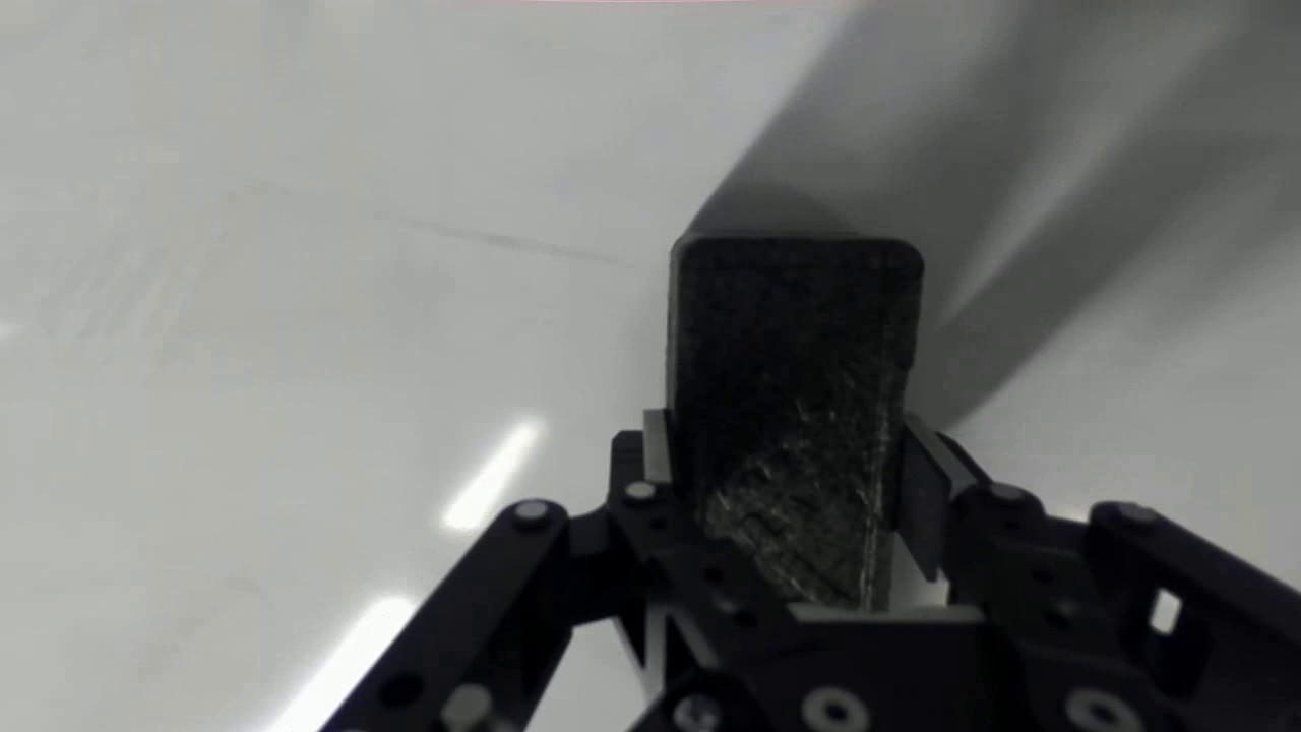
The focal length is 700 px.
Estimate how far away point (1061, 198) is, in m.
0.158
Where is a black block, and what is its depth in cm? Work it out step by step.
Pixel: (787, 336)
Edges: (666, 407), (900, 425)
Apparent span = sqrt((900 - 666)**2 + (425 - 407)**2) = 235 px
Real span ~ 4.9 cm
Depth = focal length * real span / apparent span = 700 * 4.9 / 235 = 14.6 cm
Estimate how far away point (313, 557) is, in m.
0.181
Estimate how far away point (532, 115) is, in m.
0.159
